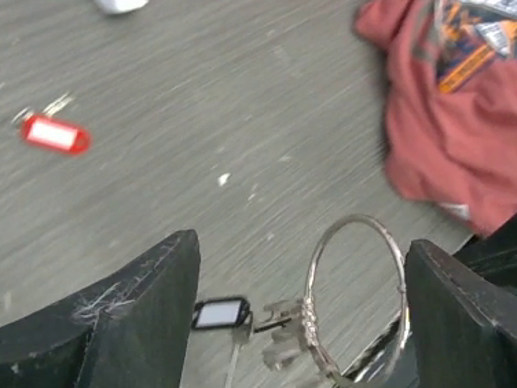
Q1. Is the red-tagged key left or right of the robot hand?
A1. Left.

Q2. If the hand keeps moving straight where it points, how far until the fingertips are level with the red-tagged key? No need to be exact.
A2. 20 cm.

